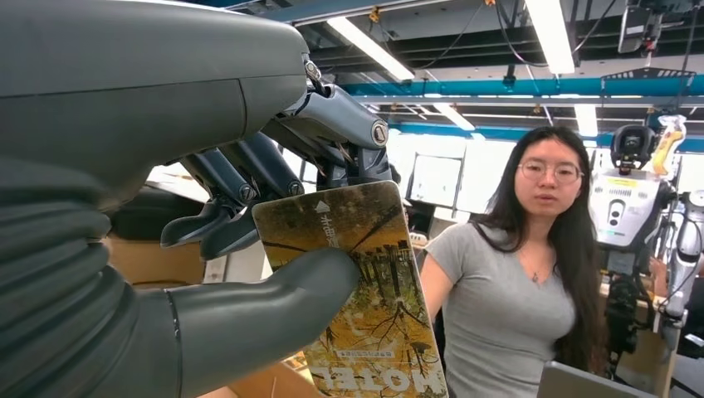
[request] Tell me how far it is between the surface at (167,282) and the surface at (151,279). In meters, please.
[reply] It comes to 0.042m.
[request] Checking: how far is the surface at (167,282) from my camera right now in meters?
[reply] The camera is 0.935m from the surface at (167,282).
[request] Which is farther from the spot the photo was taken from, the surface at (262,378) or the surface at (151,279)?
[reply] It's the surface at (151,279).
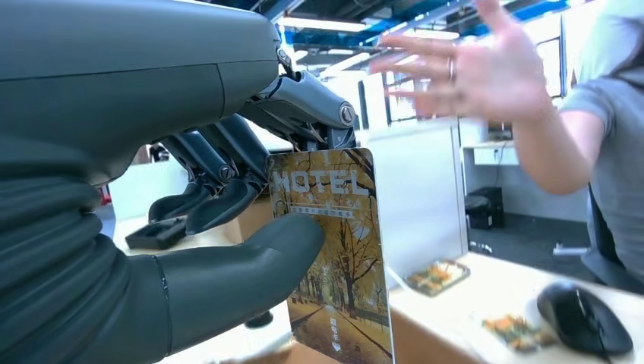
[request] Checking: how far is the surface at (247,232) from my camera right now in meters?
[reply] The camera is 0.869m from the surface at (247,232).
